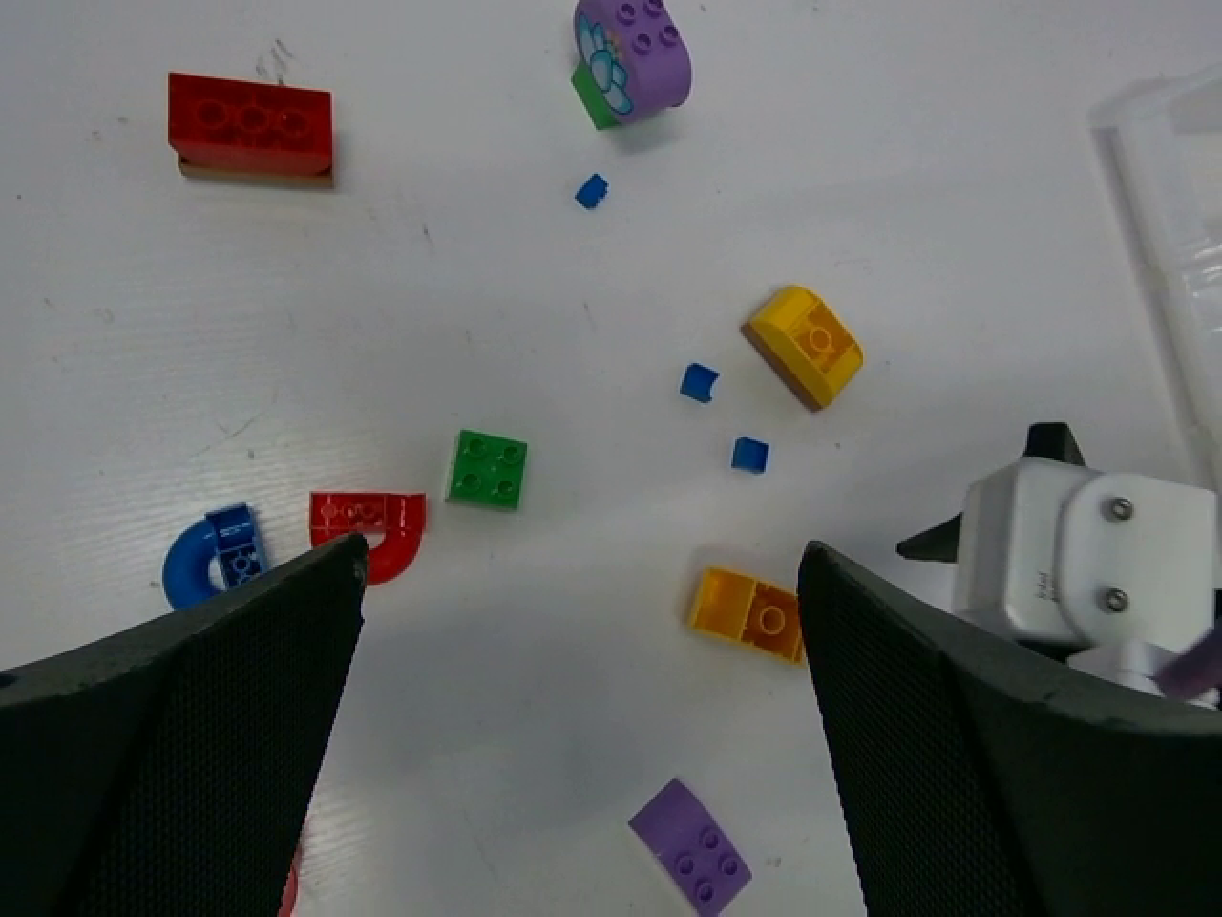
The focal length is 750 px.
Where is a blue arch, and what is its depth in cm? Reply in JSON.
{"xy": [216, 554], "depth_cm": 30.5}
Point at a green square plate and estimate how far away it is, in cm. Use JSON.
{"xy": [491, 469], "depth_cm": 34.0}
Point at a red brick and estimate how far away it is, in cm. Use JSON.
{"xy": [251, 128], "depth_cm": 31.7}
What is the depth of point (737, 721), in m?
0.382
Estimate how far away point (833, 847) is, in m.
0.390
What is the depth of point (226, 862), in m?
0.097
